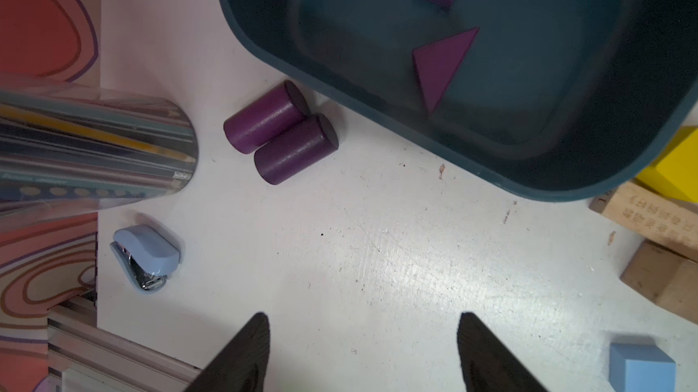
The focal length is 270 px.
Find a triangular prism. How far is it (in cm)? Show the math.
Location: (437, 57)
Edge pixels: (414, 49), (455, 72)
Apparent size = √((455 − 414)² + (72 − 49)²) = 47 px
Physical size ≈ 2.8 cm
Distance = focal length × physical size / apparent size = 270 × 2.8 / 47 = 16.1 cm
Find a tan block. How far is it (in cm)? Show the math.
Location: (618, 204)
Edge pixels: (659, 243), (677, 205)
Apparent size = √((677 − 659)² + (243 − 205)²) = 42 px
Physical size ≈ 2.4 cm
Distance = focal length × physical size / apparent size = 270 × 2.4 / 42 = 15.4 cm
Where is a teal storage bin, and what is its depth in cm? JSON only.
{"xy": [613, 26], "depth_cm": 16.8}
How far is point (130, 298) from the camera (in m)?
0.281
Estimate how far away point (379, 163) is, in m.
0.212
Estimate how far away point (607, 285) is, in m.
0.190
